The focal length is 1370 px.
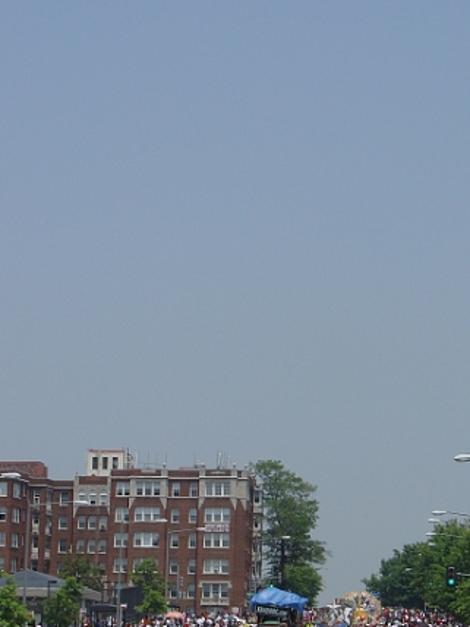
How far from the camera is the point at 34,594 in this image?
247 feet

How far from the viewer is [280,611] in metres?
68.8

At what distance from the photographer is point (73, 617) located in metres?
73.9

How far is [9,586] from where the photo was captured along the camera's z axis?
64767 millimetres

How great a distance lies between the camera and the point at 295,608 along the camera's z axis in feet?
230
